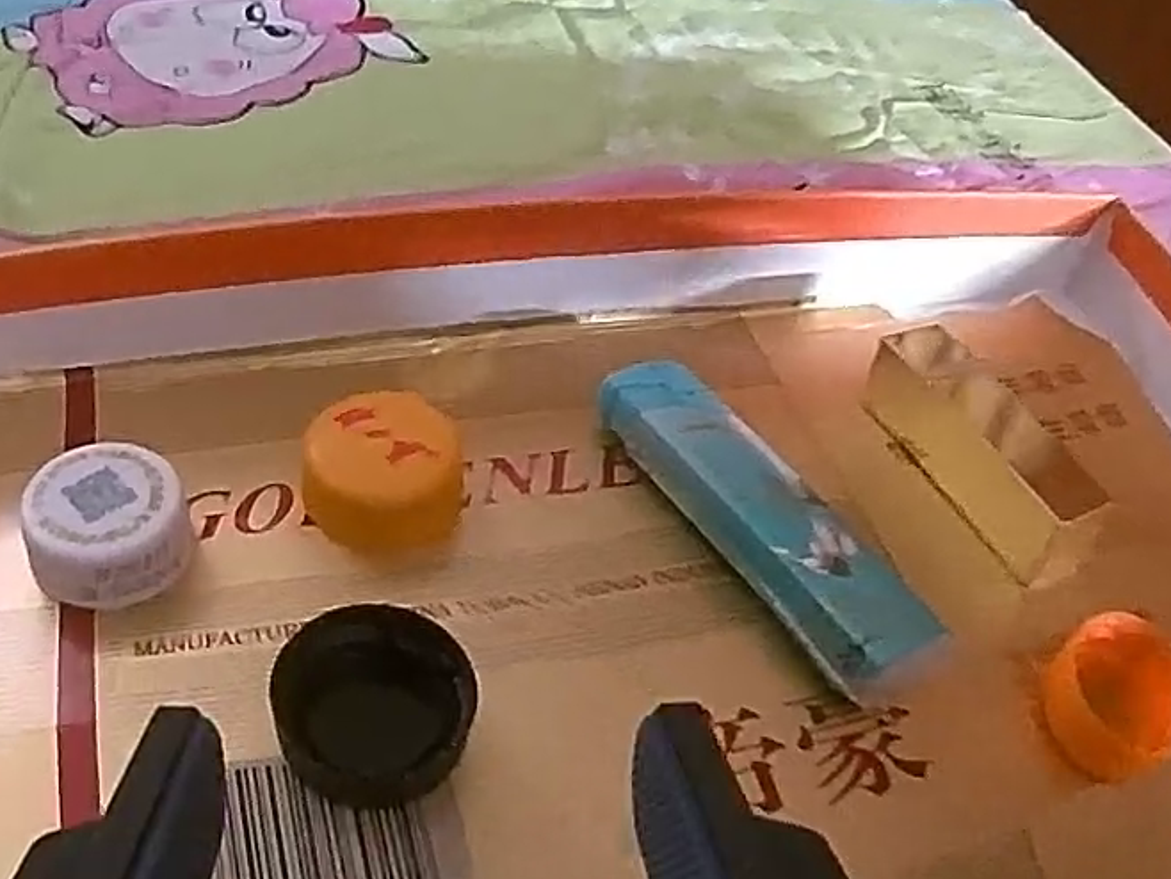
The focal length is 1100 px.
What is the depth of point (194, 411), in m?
0.214
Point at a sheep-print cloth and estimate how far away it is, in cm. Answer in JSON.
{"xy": [449, 45], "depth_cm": 33.1}
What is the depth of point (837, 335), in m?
0.242
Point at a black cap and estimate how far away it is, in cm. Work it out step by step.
Location: (372, 698)
Edge pixels: (343, 607), (408, 803)
Span in pixels = √((408 - 343)² + (803 - 607)²) = 206 px
Physical span ≈ 3.1 cm
Depth = focal length · physical span / span in pixels = 1100 · 3.1 / 206 = 16.6 cm
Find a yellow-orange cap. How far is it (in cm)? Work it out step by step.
Location: (381, 472)
Edge pixels: (383, 390), (383, 556)
Span in pixels = 556 - 390 = 166 px
Physical span ≈ 3.1 cm
Depth = focal length · physical span / span in pixels = 1100 · 3.1 / 166 = 20.5 cm
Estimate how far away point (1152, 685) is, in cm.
16.7
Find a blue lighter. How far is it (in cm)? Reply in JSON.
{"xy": [769, 520], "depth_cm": 18.6}
